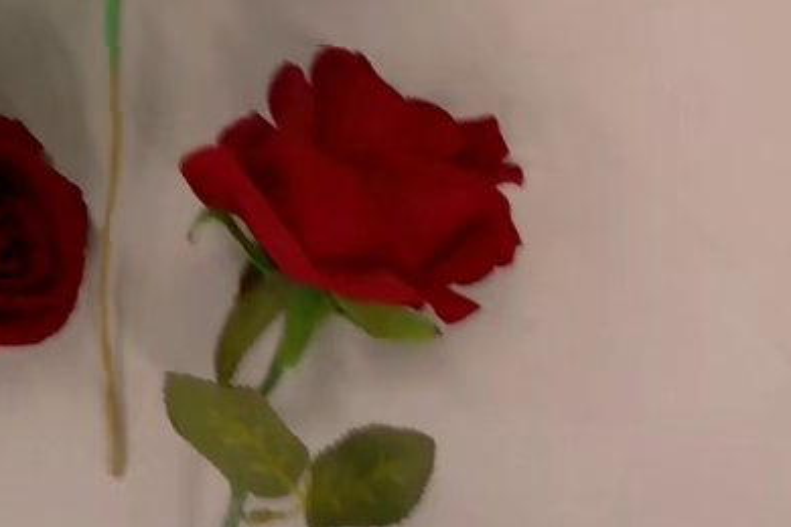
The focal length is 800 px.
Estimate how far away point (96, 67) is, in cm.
27.4
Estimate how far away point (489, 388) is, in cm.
26.5
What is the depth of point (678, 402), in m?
0.254
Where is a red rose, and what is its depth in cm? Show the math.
Position in the image: (366, 185)
Opposite edges: (235, 124), (513, 257)
Span in the image = √((513 − 235)² + (257 − 124)²) = 308 px
True span ≈ 8.3 cm
Depth = focal length × true span ÷ span in the image = 800 × 8.3 ÷ 308 = 21.6 cm
